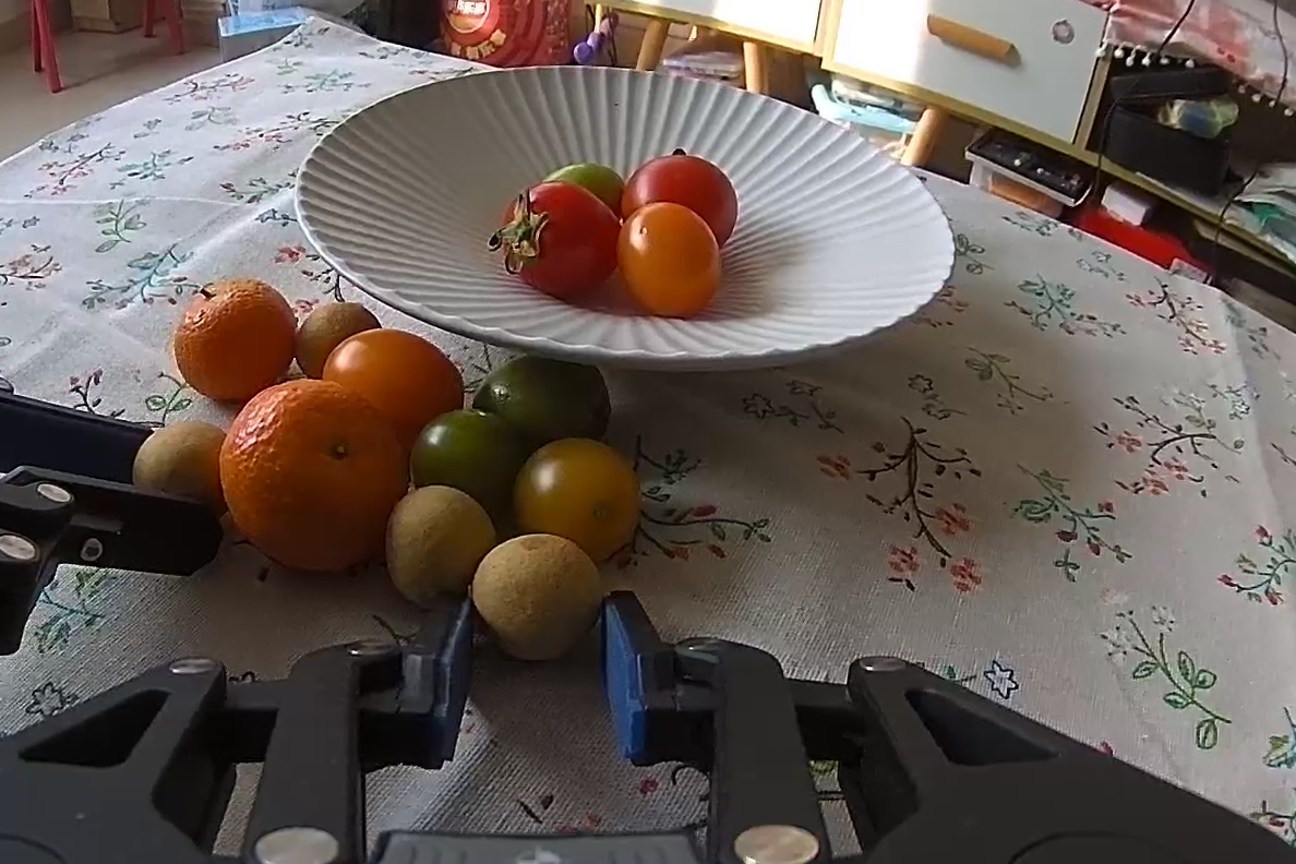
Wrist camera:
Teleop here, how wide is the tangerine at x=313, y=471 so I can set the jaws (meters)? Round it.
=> I'd put it at 0.04 m.
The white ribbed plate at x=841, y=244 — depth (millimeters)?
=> It's roughly 250 mm from the lens.
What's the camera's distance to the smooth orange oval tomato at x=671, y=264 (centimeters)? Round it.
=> The smooth orange oval tomato at x=671, y=264 sits about 23 cm away.
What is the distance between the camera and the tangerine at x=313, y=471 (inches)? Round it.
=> Roughly 6 in from the viewpoint.
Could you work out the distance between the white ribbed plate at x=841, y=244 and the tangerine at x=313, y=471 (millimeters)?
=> It's about 184 mm.
